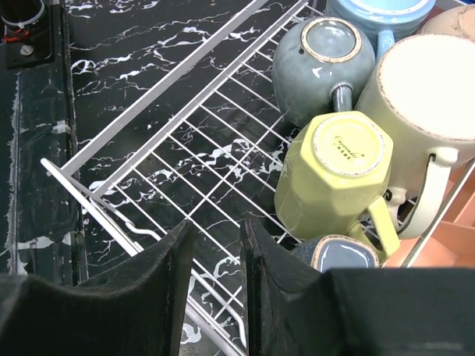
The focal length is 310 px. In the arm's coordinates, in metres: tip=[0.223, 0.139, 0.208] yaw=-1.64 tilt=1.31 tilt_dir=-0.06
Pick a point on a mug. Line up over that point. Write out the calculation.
Mug: at (421, 94)
Where the gripper would land: (230, 281)
Offset right in the picture ≈ 0.141 m
Offset up in the picture ≈ 0.103 m
Picture right, in the arm's axes = (cos(yaw), sin(yaw)) = (cos(-1.64), sin(-1.64)) = (-0.069, -0.998)
Picture up, in the arm's axes = (-sin(yaw), cos(yaw)) = (0.998, -0.069)
Move = offset right × picture right + offset up × picture up = 0.141 × (-0.069, -0.998) + 0.103 × (0.998, -0.069) = (0.093, -0.148) m
Goal = tip + move = (0.223, 0.139) + (0.093, -0.148) = (0.316, -0.009) m
Distance to move = √(0.093² + (-0.148)²) = 0.175 m
Lined up before the move (within 0.02 m)? 0.175 ≥ 0.02, so no
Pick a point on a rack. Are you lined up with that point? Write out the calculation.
Rack: at (234, 116)
Where the gripper would land: (230, 281)
Offset right in the picture ≈ 0.007 m
Offset up in the picture ≈ 0.207 m
Picture right, in the arm's axes = (cos(yaw), sin(yaw)) = (cos(-1.64), sin(-1.64)) = (-0.069, -0.998)
Picture up, in the arm's axes = (-sin(yaw), cos(yaw)) = (0.998, -0.069)
Move = offset right × picture right + offset up × picture up = 0.007 × (-0.069, -0.998) + 0.207 × (0.998, -0.069) = (0.206, -0.021) m
Goal = tip + move = (0.223, 0.139) + (0.206, -0.021) = (0.429, 0.118) m
Distance to move = √(0.206² + (-0.021)²) = 0.207 m
Lined up (within 0.02 m)? 0.207 ≥ 0.02, so no
